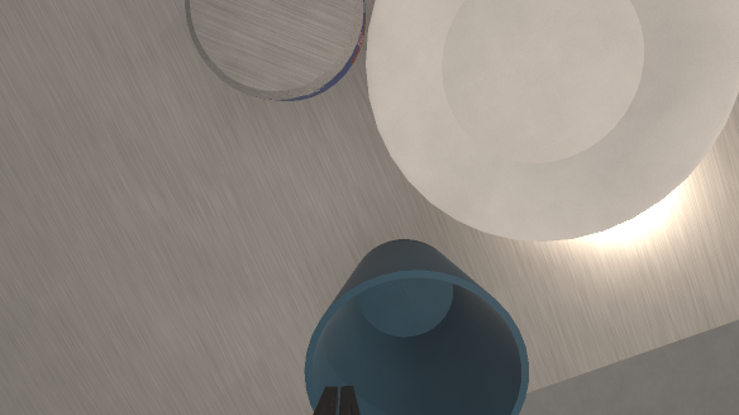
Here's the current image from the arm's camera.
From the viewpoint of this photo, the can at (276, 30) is 214 millimeters away.
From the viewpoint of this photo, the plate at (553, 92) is 247 millimeters away.
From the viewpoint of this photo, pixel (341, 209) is 266 millimeters away.
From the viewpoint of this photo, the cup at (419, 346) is 267 millimeters away.
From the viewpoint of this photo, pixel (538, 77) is 245 millimeters away.
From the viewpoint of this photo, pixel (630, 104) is 247 millimeters away.
